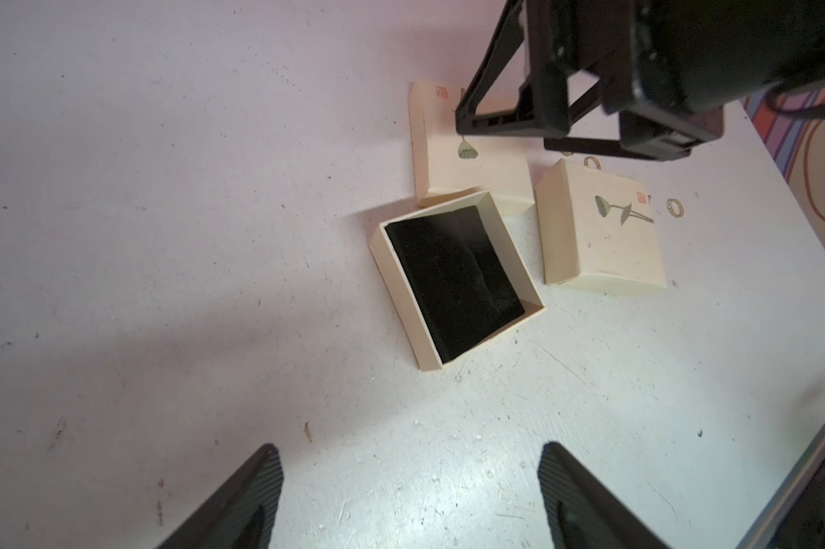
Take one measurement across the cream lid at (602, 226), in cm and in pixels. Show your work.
Real size ≈ 9.1 cm
Endpoints: (539, 234), (653, 220)
Size in pixels = √((653 − 539)² + (234 − 220)²) = 115 px
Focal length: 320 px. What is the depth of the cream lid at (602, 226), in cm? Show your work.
Depth = focal length × real size ÷ size in pixels = 320 × 9.1 ÷ 115 = 25.3 cm
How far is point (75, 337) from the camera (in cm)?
15.1
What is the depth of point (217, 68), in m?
0.21
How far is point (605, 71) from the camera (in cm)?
12.9
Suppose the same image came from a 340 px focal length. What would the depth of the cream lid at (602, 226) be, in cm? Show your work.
Depth = focal length × real size ÷ size in pixels = 340 × 9.1 ÷ 115 = 26.9 cm
